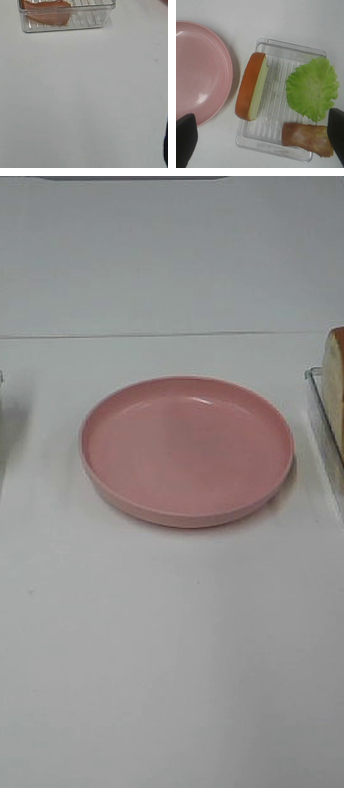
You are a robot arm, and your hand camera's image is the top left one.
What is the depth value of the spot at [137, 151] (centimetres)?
It's about 41.5cm away.

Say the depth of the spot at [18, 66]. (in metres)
The depth is 0.460m.

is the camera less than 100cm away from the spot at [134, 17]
yes

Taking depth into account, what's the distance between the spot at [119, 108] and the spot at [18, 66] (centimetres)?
~11.9cm

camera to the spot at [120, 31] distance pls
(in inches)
Roughly 20.6in.

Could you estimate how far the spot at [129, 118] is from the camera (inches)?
Looks like 17.3in.

